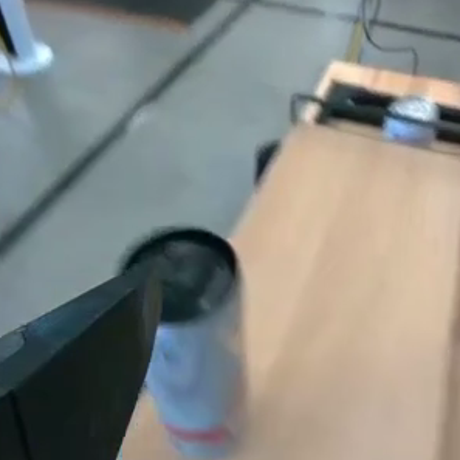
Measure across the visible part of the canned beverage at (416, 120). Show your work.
True span ~ 6.2 cm
Edges: (388, 116), (437, 123)
Apparent span = sqrt((437 - 388)**2 + (123 - 116)**2) = 49 px
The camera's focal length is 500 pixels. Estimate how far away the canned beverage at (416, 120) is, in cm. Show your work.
Depth = focal length * true span / apparent span = 500 * 6.2 / 49 = 63.3 cm
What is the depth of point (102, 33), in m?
2.847
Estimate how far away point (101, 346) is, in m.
0.079
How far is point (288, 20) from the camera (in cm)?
298.9
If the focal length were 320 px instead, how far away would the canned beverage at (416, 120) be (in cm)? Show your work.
Depth = focal length * true span / apparent span = 320 * 6.2 / 49 = 40.5 cm
